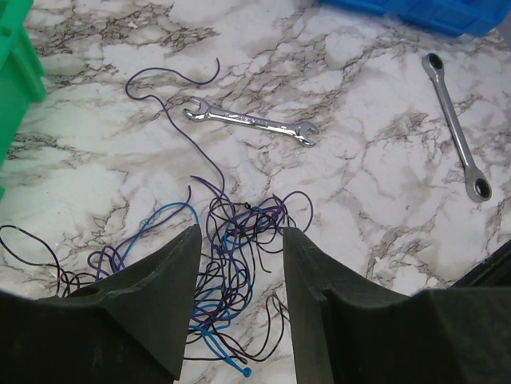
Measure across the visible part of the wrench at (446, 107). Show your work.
Actual size ≈ 22.8 cm
Opposite edges: (426, 55), (483, 201)
Size in the image = √((483 − 426)² + (201 − 55)²) = 157 px
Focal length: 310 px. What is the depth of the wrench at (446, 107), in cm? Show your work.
Distance = focal length × actual size ÷ size in the image = 310 × 22.8 ÷ 157 = 45.0 cm
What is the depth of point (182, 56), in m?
0.326
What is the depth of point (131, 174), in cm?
27.7
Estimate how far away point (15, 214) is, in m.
0.239
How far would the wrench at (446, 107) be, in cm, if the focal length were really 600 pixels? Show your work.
Distance = focal length × actual size ÷ size in the image = 600 × 22.8 ÷ 157 = 87.1 cm
